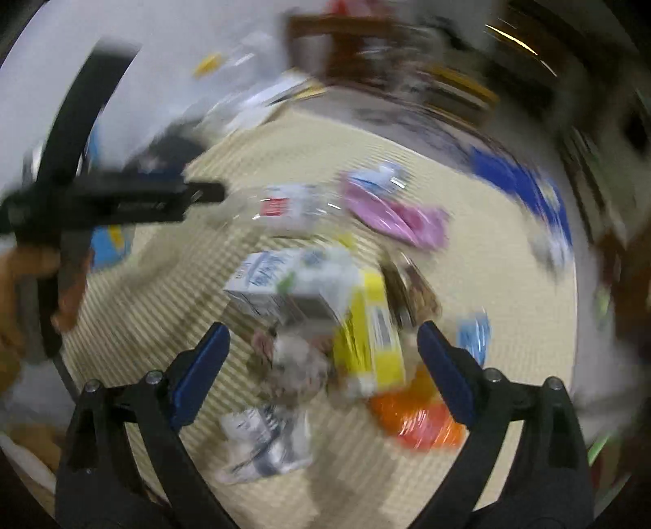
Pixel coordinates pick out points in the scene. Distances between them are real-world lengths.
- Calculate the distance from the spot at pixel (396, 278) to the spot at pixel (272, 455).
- 207 millimetres.
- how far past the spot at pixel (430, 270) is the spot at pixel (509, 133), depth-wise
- 1776 millimetres.
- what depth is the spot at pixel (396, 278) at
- 252 millimetres.
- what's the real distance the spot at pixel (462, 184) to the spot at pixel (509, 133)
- 2880 millimetres.
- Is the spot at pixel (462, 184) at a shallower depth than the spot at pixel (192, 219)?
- No.
